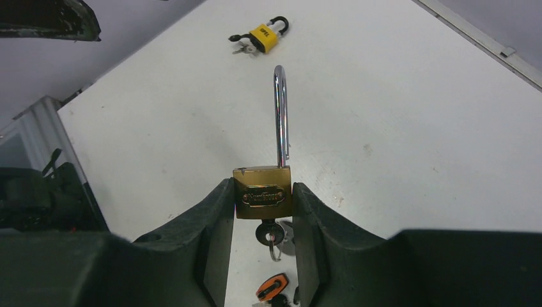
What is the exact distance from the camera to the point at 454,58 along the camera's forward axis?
0.468 meters

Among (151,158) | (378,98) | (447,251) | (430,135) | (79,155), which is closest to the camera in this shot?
(447,251)

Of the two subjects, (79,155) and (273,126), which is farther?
(79,155)

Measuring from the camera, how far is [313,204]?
106 millimetres

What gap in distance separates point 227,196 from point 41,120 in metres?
0.683

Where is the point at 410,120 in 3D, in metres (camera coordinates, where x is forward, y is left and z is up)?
(0.450, -0.231, 0.053)

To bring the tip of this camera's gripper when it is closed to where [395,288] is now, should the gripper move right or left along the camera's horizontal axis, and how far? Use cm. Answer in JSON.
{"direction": "right", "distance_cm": 2.1}

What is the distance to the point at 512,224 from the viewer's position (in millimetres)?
379

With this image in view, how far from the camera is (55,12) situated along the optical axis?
11.3cm

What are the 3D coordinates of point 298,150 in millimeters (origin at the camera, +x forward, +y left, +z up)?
(470, -49, 4)

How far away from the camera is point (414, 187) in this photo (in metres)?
0.417

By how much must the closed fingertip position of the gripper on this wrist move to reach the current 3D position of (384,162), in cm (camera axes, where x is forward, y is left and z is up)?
(28.8, -18.5, 0.3)

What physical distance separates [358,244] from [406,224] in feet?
1.287

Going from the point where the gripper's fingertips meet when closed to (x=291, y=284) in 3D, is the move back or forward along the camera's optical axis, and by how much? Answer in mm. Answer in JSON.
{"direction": "forward", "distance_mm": 258}

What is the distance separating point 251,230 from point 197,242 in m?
0.387

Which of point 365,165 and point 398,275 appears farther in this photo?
point 365,165

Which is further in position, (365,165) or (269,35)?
(269,35)

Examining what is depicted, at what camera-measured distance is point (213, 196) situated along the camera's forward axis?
0.116 metres

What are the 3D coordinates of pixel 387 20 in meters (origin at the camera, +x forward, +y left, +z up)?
(0.515, -0.221, 0.248)

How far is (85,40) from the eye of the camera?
0.121m

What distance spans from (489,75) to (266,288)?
485 mm

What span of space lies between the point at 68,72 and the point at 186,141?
341 millimetres

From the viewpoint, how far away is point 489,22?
0.467 meters

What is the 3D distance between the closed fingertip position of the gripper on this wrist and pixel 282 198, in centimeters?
1.4

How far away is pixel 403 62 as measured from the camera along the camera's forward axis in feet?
1.585

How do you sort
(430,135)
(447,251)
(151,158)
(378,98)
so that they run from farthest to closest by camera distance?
(151,158)
(378,98)
(430,135)
(447,251)

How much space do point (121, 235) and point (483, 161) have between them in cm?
60.2
